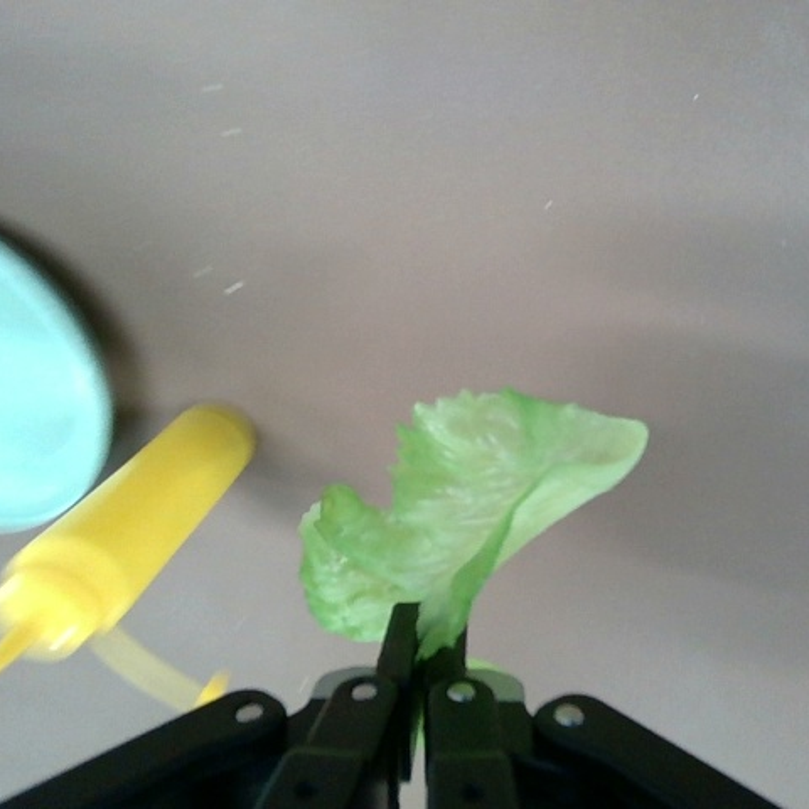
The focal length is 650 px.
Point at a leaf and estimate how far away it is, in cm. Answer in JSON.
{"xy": [462, 506], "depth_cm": 14.1}
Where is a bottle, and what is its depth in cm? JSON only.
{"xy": [108, 538], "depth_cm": 26.7}
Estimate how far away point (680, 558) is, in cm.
40.1
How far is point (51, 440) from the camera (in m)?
0.40
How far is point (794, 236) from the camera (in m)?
0.31
